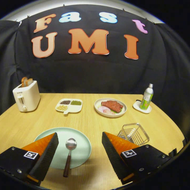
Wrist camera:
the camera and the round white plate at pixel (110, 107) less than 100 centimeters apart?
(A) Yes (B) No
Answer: A
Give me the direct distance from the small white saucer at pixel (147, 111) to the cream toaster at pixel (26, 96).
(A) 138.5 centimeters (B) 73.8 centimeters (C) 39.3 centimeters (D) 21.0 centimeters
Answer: B
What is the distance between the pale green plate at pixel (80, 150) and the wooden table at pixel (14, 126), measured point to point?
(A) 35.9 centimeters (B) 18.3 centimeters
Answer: A
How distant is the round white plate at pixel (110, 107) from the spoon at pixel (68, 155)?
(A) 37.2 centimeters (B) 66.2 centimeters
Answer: A
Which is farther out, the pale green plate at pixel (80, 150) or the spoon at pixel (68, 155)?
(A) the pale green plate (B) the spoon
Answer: A
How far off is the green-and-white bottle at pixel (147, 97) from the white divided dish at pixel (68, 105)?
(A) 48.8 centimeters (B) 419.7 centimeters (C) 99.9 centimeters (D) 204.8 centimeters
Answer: A
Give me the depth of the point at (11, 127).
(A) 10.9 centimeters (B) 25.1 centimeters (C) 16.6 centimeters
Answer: B
